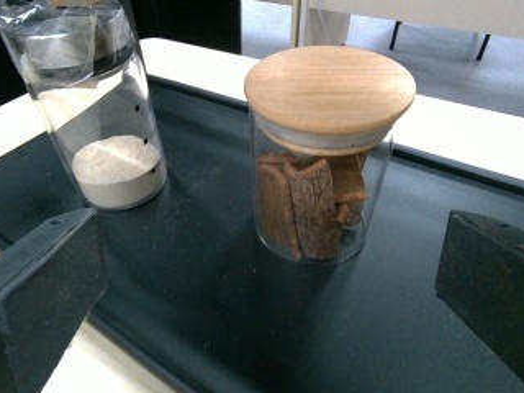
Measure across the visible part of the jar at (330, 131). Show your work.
True size ≈ 10.4 cm
Edges: (330, 46), (330, 262)
Apparent size = 262 - 46 = 216 px
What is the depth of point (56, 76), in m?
0.158
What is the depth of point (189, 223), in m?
0.211
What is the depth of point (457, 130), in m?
0.285
